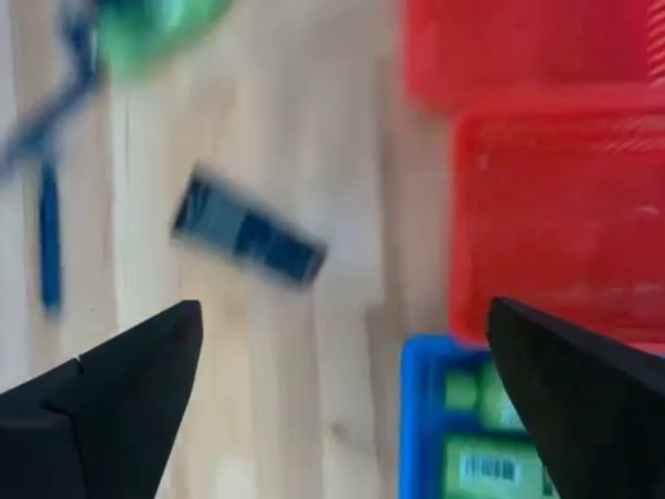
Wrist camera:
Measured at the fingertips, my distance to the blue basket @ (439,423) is 7.2 inches.
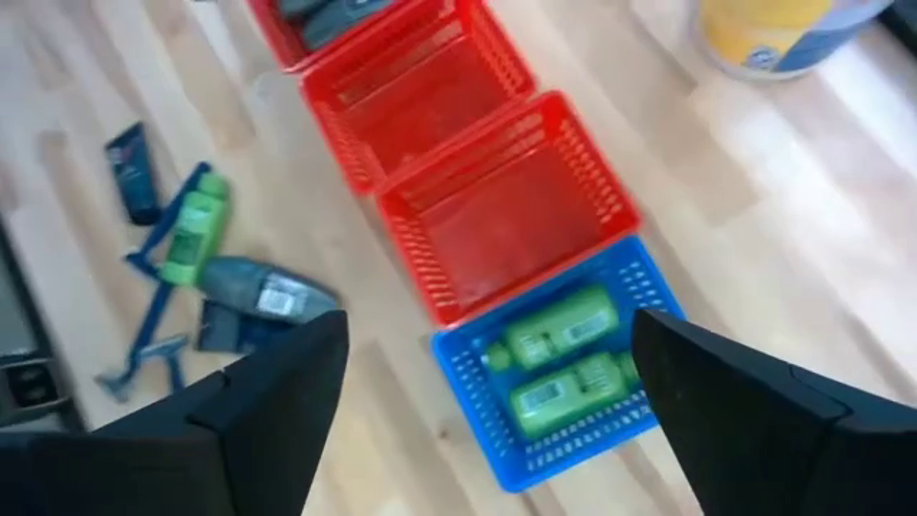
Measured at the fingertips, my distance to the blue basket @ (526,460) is 9.7 inches.
